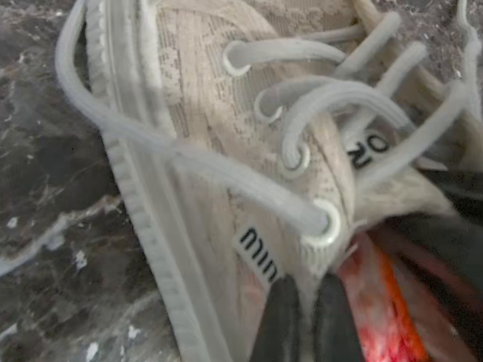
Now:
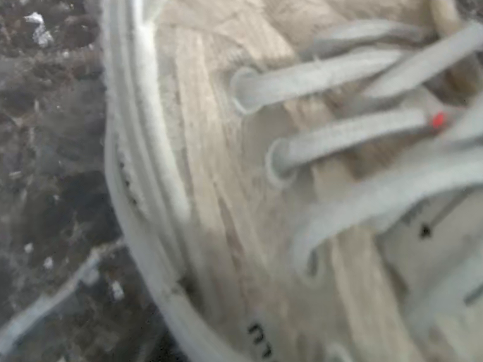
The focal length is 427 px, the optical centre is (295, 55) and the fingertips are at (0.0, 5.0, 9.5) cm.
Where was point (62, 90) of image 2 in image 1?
[51, 49]
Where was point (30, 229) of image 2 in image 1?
out of view
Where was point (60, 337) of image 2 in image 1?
[15, 302]
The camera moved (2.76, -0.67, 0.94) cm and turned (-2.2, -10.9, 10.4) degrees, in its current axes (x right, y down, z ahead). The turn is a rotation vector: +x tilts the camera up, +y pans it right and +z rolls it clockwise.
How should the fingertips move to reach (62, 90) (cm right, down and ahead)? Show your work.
In image 1: (51, 49)
Lens distortion: small
Corrected for the turn = (51, 49) rotated by (2.2, 10.9, -10.4) degrees = (150, 67)
Disparity in x = 150 - 62 = 88 px
Pixels from centre = 150 - 295 = -145 px
Depth = (focal length × move right - pixels from centre × move ahead) / disparity = (427 × 2.76 - (-145) × 0.94) / 88 = (1178.52 - (-136.3)) / 88 = 1314.82 / 88 = 14.9 cm
Right of the camera = (x - centre x) × depth / focal length = (62 - 295) × 14.9 / 427 = -8.1 cm
Down from the camera = (y - centre y) × depth / focal length = (90 - 55) × 14.9 / 427 = 1.2 cm
From the fingertips = (right, down, depth) - fingertips = (-8.1, 1.2, 14.9) - (0.0, 5.0, 9.5) = (-8.1, -3.8, 5.4) cm
Would closing now pinch that exact spot? no
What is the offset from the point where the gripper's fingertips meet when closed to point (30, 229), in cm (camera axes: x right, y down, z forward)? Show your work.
In image 1: out of view, so can't triangulate
Estimated depth ≈ 13.4 cm
Right of the camera ≈ -8.3 cm
Down from the camera ≈ 5.1 cm
From the fingertips = (right, down, depth) - fingertips = (-8.3, 5.1, 13.4) - (0.0, 5.0, 9.5) = (-8.3, 0.1, 3.9) cm
Would closing now pinch that exact spot? no
